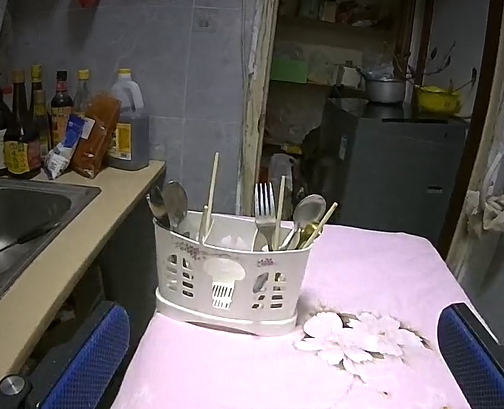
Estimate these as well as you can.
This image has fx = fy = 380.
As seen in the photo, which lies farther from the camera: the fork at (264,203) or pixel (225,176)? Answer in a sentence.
Pixel (225,176) is the more distant one.

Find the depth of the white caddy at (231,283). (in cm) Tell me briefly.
Roughly 42.1 centimeters.

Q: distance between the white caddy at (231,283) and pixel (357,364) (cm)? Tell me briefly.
17.8 centimeters

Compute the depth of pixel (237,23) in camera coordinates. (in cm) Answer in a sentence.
I'd estimate 85.5 centimeters.

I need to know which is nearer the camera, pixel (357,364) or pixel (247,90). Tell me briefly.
Pixel (357,364).

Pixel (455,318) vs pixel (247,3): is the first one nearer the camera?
yes

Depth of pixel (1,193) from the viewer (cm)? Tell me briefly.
Close to 75.9 centimeters.

